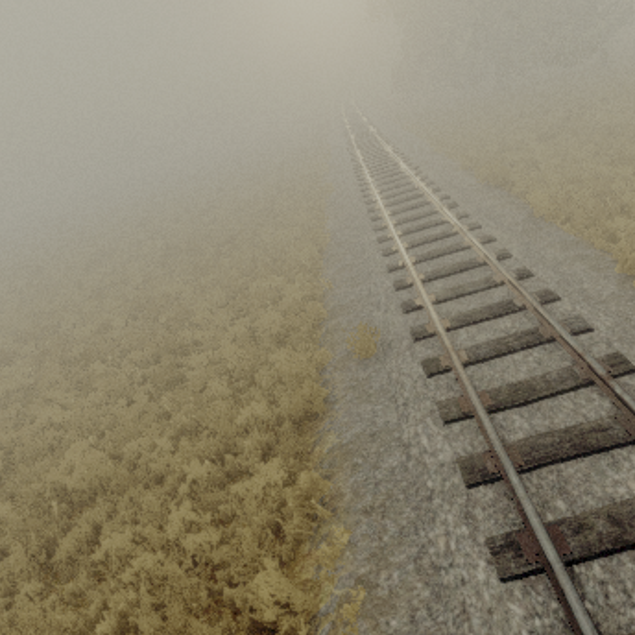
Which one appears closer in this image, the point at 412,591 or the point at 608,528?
the point at 608,528

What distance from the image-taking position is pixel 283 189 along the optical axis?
99.8 ft

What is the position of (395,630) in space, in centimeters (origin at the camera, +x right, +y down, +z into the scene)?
(69, 272, 569)

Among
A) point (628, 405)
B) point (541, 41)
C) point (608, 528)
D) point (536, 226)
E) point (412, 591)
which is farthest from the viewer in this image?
point (541, 41)

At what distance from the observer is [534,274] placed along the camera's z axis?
11.0 m

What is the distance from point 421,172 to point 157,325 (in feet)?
38.4

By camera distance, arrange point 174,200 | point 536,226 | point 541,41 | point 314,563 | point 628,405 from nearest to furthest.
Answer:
point 628,405
point 314,563
point 536,226
point 541,41
point 174,200

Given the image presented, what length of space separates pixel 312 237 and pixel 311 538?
12473 millimetres

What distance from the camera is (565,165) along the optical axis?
59.8 feet

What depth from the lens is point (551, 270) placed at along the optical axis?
1101 cm

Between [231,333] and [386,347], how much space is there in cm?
469

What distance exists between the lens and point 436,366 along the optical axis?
9.04 metres

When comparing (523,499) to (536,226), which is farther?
(536,226)

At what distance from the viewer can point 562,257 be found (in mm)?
11624

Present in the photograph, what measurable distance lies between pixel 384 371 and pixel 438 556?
3.91 metres

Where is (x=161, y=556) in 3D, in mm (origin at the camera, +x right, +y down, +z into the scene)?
(-1901, 2830, 7655)

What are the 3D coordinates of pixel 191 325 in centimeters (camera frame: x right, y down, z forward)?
(-346, 12, 1629)

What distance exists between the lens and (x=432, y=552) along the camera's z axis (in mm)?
6268

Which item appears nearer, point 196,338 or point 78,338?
point 196,338

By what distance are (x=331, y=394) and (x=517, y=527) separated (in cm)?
436

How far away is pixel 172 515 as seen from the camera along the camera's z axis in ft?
26.1

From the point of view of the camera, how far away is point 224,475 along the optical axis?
9.15 meters
